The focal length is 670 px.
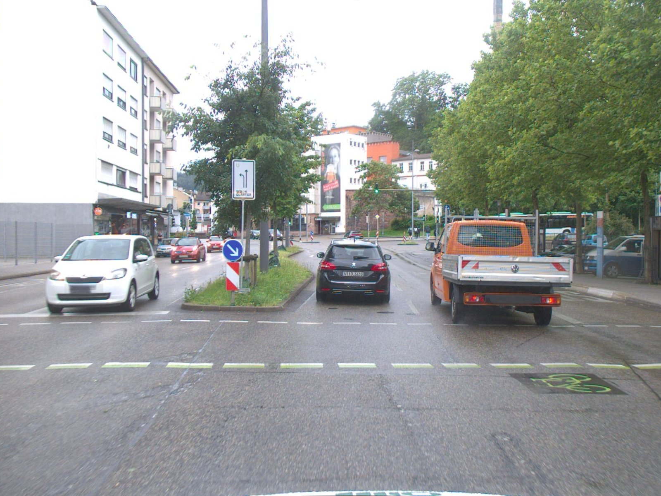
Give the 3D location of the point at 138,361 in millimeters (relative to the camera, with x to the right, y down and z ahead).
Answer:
(-2365, 1326, 8320)

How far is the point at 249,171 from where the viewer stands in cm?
1466

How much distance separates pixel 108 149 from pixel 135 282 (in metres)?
36.9

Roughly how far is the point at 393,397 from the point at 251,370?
191 cm

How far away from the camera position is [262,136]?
1430cm

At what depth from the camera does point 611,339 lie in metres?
10.7

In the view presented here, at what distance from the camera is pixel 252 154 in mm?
14186

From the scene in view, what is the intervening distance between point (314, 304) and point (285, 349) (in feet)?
19.9

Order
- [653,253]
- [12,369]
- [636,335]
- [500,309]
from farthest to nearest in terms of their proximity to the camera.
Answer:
[653,253] → [500,309] → [636,335] → [12,369]

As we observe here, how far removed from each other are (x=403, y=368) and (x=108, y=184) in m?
44.1

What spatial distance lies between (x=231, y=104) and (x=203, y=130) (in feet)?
2.90

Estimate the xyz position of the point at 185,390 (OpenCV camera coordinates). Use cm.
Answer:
(-148, 139, 687)

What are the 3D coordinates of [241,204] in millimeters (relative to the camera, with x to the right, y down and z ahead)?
(-2270, -1055, 17019)

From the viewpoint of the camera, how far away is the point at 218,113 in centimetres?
1590

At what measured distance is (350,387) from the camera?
23.2 ft

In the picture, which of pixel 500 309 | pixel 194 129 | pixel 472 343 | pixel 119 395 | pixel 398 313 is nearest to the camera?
pixel 119 395

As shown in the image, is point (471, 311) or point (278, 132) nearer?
point (471, 311)

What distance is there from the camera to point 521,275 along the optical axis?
11.1 m

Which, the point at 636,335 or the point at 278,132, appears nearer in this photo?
the point at 636,335

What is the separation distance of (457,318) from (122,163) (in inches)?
1736

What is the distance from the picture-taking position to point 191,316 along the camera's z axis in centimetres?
1280

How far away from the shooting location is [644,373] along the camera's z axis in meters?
8.19

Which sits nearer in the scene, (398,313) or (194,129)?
(398,313)
